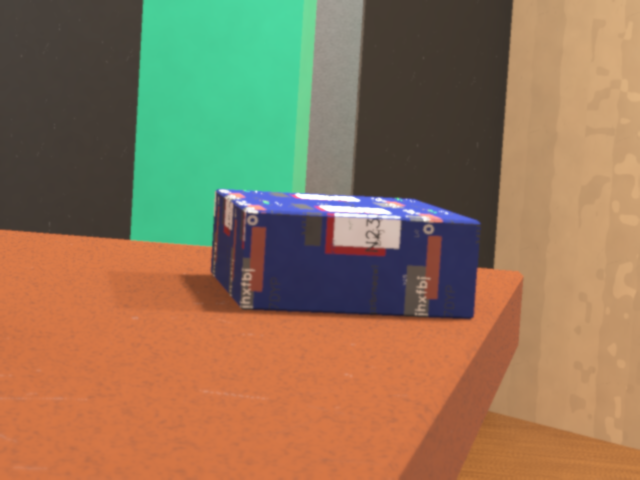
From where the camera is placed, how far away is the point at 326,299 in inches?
19.16

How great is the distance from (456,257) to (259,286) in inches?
2.24

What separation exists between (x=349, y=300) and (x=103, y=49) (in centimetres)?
317.6

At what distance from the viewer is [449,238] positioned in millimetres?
491

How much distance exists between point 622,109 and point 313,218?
367.6 cm

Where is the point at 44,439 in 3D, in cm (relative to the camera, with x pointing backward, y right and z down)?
(-29.6, -4.7, 3.4)

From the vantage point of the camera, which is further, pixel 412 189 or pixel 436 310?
pixel 412 189

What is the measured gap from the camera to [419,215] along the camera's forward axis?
19.67 inches

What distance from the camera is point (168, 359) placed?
389 mm

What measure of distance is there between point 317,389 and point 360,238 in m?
0.129

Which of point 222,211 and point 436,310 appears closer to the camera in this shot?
point 436,310

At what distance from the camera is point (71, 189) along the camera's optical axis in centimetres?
359.0

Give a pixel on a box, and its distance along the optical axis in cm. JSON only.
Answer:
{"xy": [344, 255], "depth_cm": 48.6}

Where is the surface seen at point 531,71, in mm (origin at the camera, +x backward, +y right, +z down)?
(-4303, 528, -420)

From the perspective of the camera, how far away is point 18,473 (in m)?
0.269

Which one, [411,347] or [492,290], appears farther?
[492,290]

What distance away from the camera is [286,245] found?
0.483 m

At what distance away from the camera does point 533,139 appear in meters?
4.299
